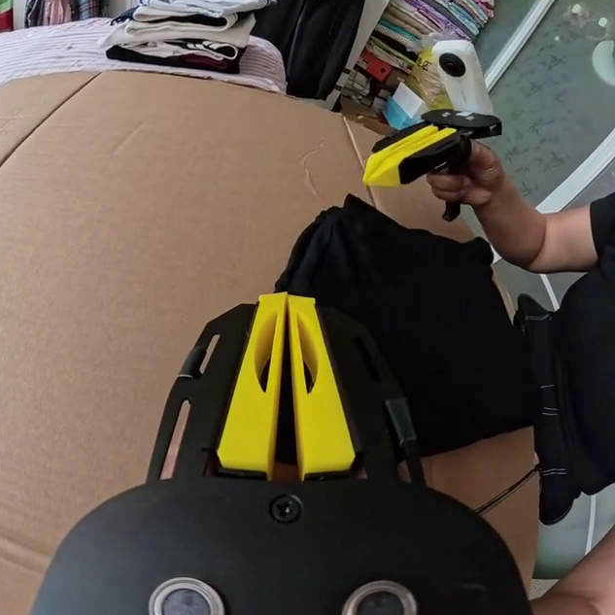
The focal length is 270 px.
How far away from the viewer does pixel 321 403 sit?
0.078 metres

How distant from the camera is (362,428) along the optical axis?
71mm

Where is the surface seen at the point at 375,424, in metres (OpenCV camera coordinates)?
(0.020, 0.033, 0.073)

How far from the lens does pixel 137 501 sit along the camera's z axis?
0.043 m

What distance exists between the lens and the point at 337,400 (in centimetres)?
7.9

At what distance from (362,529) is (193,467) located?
0.042 meters

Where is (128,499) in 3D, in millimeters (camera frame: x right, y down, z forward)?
(-38, 43, 43)

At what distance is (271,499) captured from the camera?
0.049 meters

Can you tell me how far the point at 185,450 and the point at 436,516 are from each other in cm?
6.2

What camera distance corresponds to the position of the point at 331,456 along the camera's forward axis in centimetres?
6.5

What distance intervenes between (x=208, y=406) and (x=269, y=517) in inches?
1.47

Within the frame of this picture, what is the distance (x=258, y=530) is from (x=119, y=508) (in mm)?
31

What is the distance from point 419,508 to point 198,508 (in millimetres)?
47

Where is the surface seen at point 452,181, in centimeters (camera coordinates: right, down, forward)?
(14.0, -11.7, 22.5)

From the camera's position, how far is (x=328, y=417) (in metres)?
0.074

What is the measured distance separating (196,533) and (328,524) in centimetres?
2.6

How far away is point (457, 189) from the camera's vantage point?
0.232 metres

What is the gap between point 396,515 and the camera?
0.047 m
